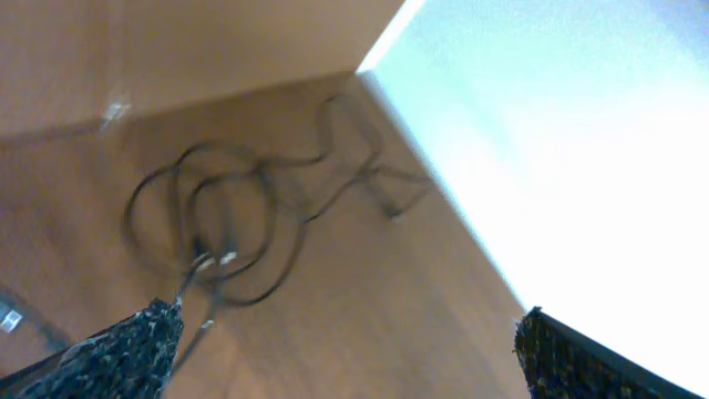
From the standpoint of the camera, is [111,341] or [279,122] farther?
[279,122]

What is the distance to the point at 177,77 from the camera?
1.287 ft

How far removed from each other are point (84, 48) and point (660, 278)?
2.278 ft

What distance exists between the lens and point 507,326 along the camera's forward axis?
1.878ft

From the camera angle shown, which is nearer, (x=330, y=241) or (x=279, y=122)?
(x=330, y=241)

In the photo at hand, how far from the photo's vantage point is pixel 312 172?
1.658ft

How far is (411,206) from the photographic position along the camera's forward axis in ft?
1.90

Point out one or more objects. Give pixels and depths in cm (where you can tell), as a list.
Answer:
- cables (227, 222)
- pale floor (576, 144): 48.3 cm

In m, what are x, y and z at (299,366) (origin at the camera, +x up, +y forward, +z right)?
(-0.177, 0.382, -0.059)

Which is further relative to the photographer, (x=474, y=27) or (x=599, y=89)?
(x=474, y=27)

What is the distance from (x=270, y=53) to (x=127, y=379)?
45.0 centimetres

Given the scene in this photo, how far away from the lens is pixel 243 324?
37.2 centimetres

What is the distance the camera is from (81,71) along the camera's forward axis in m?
0.31

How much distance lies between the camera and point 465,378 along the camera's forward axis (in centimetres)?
48.6

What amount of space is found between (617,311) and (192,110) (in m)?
0.66

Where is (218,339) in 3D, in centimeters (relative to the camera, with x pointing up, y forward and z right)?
(-13.8, 35.4, -13.5)

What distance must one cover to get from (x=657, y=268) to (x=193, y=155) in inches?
24.02

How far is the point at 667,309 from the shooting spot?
0.48m
